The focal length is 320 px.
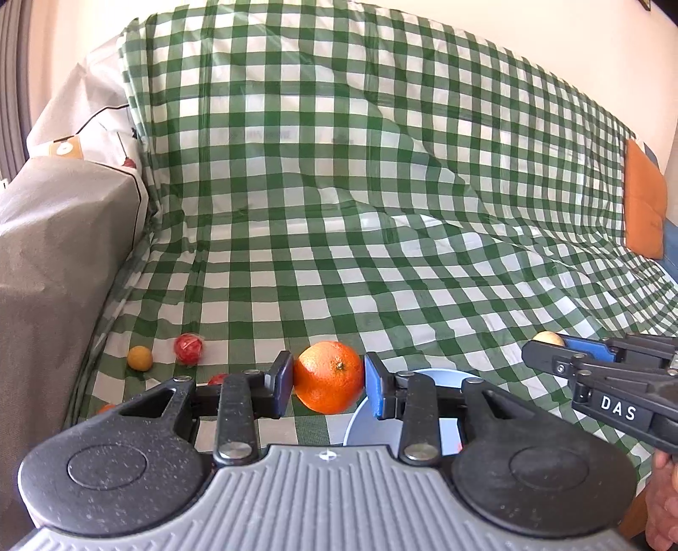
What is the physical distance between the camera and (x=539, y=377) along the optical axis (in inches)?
13.11

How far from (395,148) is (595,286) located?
510mm

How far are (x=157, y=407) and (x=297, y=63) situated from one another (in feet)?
1.862

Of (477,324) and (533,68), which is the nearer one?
(477,324)

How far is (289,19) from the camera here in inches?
16.51

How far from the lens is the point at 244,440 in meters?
0.064

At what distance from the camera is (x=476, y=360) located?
354 millimetres

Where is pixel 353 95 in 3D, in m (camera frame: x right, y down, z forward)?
(0.040, -0.334, 0.491)

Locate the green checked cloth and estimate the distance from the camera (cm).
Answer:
[339,254], 48.6 cm

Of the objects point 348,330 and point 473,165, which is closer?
point 348,330

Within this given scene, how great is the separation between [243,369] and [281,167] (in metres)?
0.353

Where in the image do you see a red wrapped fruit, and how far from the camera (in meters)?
[189, 348], 0.283 meters

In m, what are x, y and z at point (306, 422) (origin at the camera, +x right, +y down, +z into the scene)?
(-0.023, 0.129, 0.270)

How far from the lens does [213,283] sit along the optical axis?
0.396 m

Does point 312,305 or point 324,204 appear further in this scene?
point 324,204

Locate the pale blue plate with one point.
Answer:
(450, 379)

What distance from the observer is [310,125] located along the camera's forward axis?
0.510 metres

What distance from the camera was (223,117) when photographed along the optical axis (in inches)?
18.41

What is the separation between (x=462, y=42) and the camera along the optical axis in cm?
49.1

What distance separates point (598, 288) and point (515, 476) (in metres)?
0.690
